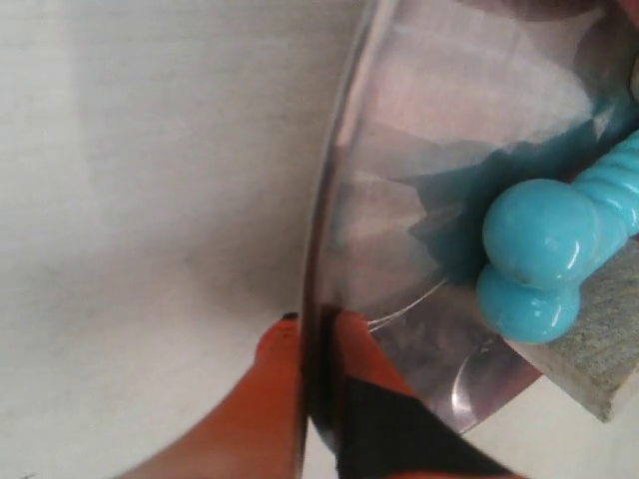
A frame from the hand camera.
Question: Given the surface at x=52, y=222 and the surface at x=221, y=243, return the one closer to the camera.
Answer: the surface at x=52, y=222

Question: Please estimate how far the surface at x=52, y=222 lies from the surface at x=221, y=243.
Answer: 4.3 cm

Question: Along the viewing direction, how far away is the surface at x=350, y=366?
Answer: 8.8 cm

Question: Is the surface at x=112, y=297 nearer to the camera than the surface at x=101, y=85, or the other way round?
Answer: the surface at x=101, y=85

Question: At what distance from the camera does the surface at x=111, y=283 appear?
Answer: 13.0 cm

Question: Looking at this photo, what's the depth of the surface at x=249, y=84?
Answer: 12.5 cm

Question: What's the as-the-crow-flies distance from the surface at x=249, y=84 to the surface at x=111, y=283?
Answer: 6.4 cm

